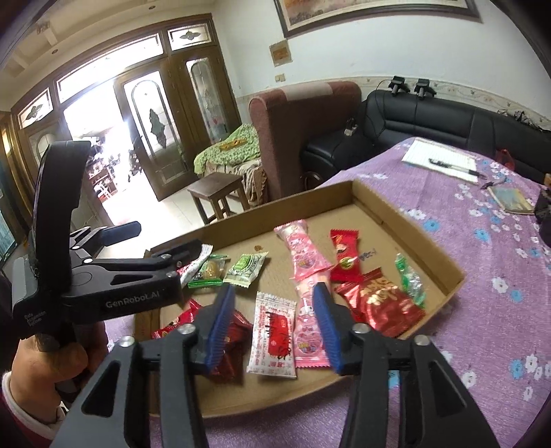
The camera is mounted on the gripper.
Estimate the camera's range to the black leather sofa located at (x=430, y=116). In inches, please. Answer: Approximately 35.7 inches.
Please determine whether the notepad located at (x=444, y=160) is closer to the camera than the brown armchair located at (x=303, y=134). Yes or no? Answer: Yes.
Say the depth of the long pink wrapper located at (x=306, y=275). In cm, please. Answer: Looks like 19.4 centimetres.
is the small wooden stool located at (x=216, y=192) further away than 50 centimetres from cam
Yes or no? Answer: Yes.
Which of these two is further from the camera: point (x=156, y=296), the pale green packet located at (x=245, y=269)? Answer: The pale green packet located at (x=245, y=269).
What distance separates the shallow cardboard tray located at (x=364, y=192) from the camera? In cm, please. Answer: Estimated at 26.2 centimetres.
